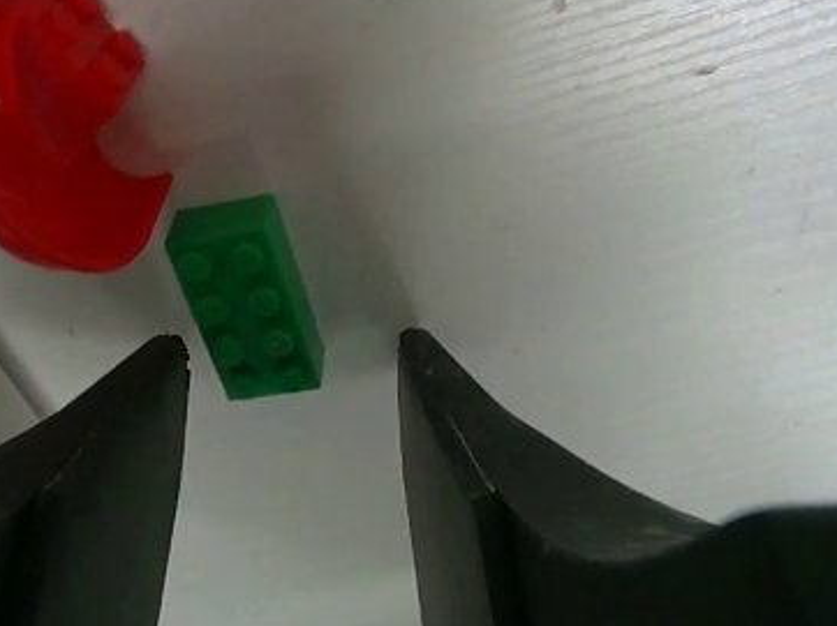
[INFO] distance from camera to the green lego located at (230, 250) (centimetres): 13
